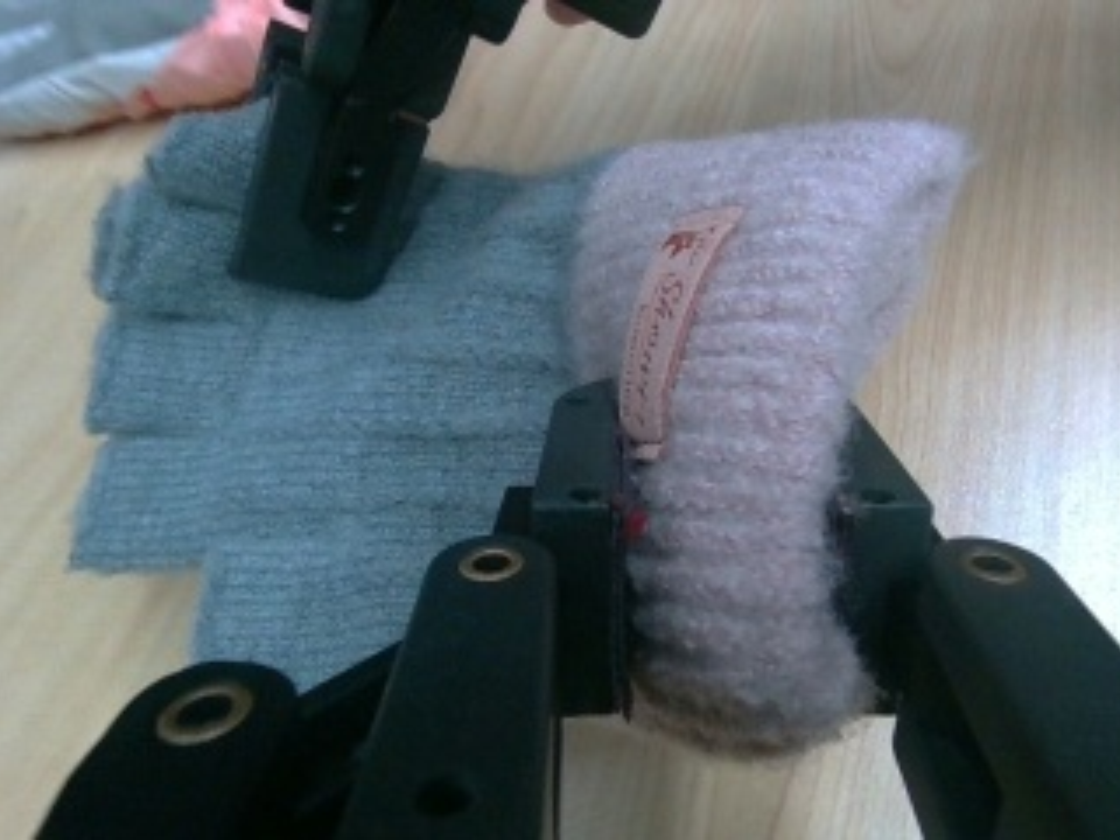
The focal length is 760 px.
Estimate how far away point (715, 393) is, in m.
0.09
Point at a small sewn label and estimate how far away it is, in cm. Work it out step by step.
Pixel: (684, 253)
Endpoints: (629, 438), (704, 212)
Span in the image = √((704 - 629)² + (438 - 212)²) = 238 px
Actual span ≈ 3.1 cm
Distance = focal length · actual span / span in the image = 760 · 3.1 / 238 = 9.9 cm
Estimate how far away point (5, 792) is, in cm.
17.2
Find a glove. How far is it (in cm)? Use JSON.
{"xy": [57, 64], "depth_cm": 26.2}
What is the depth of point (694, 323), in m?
0.09
